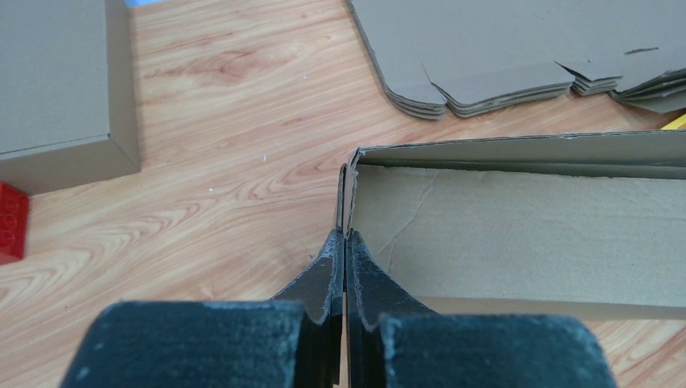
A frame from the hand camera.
- Would the test x < width / 2 evaluate to true for the cardboard at (498, 52)?
- no
- After a vertical flip of this frame, where would the cardboard at (498, 52) appear: left or right?
- right
- A card covers exactly one half of the image, left or right. Which half must it be if the part of the box at (67, 101) is hidden?
- left
- What sign is the red block at (13, 198)'s horizontal offset from centre if rightward counts as positive, positive or negative?
- negative
